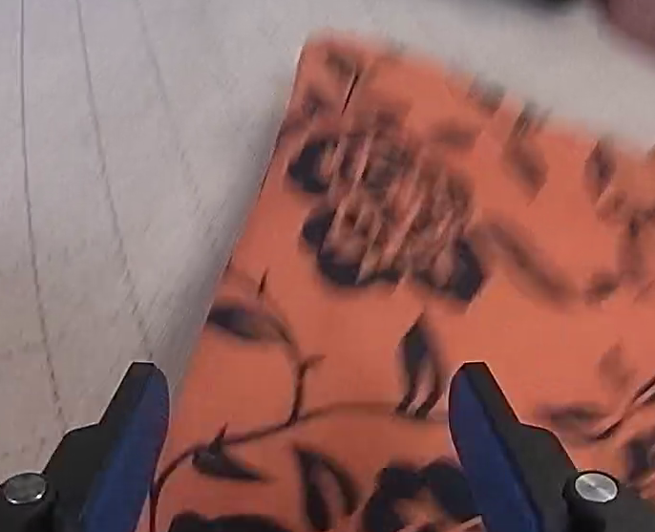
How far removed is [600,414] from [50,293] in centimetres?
21.9

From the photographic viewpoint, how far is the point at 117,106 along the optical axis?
0.282 metres

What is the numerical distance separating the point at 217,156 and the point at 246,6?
0.133 m

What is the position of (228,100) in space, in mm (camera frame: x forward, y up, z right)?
(297, 86, -52)

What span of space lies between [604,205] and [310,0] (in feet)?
0.748

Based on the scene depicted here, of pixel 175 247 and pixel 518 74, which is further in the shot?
pixel 518 74

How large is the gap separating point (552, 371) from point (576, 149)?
127mm

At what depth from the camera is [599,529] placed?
71 millimetres

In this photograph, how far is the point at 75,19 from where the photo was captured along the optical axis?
31.4 centimetres

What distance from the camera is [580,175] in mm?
265

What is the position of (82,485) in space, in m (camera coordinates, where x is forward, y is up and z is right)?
(0.079, -0.034, -0.036)

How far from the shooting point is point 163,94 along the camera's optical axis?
0.292 meters

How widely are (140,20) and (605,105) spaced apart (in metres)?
0.336

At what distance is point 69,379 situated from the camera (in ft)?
0.666

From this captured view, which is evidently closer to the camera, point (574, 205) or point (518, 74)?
point (574, 205)

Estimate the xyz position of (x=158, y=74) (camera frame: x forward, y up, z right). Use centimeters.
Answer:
(30.0, 10.4, -9.2)

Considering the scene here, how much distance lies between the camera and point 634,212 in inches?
10.37

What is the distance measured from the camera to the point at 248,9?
0.344m

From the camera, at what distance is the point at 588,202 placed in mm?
257

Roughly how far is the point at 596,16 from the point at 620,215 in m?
0.292
